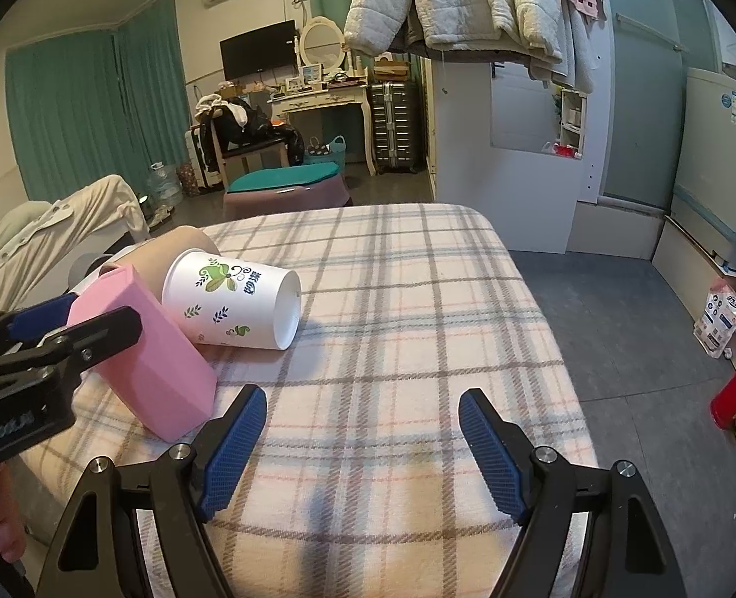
Operator: Which has more distance from the camera: the printed paper cup located at 239,297 or the pink cup located at 146,360?
Robot: printed paper cup
Operator: Estimate, in the real 3D scene, the distance from the pink cup located at 146,360 to the printed paper cup located at 239,297. I need it in cm. Leave out the unit.
Robot: 6.7
Operator: Is pixel 346,444 nearer to the camera than pixel 453,49, or the other way round?
Robot: pixel 346,444
Operator: Is it the case that pixel 511,206 is closer to the camera than pixel 362,139? Reply YES or NO.
Robot: YES
Operator: Need the camera-distance difference: pixel 160,195 minus pixel 447,399. I need it in cm. Leave out the unit.
Robot: 209.9
Operator: Would you say pixel 413,429 lies more than 6 centimetres from where the camera is? Reply YES or NO.
Robot: YES
Operator: How far does pixel 413,429 sit from pixel 362,139? I need it in cm. Leave out the unit.
Robot: 242.1
